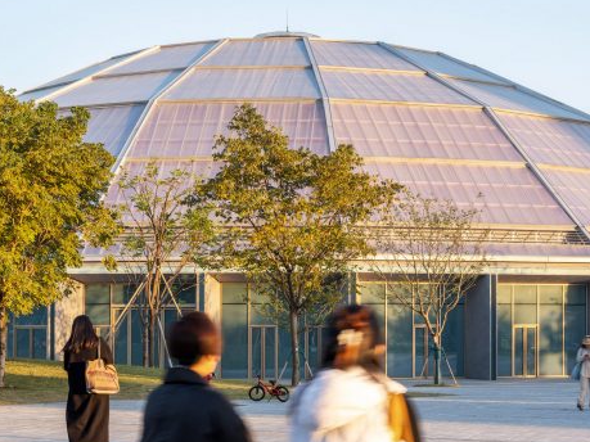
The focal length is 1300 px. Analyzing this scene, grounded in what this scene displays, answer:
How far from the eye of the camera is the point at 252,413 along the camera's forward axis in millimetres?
30258

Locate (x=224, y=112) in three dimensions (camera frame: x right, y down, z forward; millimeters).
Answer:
(-3751, -5777, 69414)

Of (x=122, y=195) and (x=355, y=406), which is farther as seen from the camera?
(x=122, y=195)

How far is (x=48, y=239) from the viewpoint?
39472mm

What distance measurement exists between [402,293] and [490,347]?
16.6 ft

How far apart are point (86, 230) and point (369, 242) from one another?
20.2 m

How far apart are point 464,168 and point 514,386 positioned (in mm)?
17919

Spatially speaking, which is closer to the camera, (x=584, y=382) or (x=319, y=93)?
(x=584, y=382)

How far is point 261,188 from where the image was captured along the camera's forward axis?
146 ft

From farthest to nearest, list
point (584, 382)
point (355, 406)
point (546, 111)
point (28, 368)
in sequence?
1. point (546, 111)
2. point (28, 368)
3. point (584, 382)
4. point (355, 406)

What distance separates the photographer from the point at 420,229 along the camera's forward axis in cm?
5232

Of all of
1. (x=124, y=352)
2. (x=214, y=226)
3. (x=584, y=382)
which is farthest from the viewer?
(x=124, y=352)

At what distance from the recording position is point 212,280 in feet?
196

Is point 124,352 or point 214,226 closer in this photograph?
point 214,226

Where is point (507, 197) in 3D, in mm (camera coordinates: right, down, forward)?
(10658, -1201, 64785)

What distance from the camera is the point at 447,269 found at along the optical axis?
5490cm

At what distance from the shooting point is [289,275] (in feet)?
144

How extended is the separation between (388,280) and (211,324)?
177 feet

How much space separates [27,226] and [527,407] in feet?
48.3

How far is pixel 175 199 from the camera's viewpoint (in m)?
52.8

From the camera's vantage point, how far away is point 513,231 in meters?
61.9

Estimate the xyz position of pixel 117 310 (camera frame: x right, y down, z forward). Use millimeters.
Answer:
(-8395, 4238, 61845)

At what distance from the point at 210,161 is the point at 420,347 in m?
14.1
